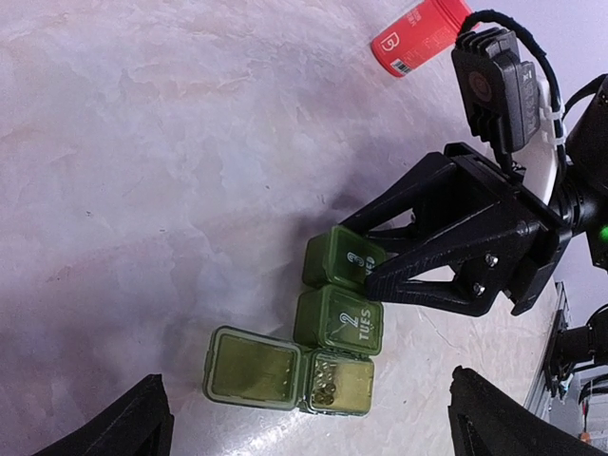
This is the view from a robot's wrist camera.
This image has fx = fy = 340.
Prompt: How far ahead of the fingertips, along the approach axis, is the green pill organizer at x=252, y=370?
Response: 21 mm

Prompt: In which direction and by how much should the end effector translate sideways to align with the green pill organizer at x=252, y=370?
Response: Left 21 mm

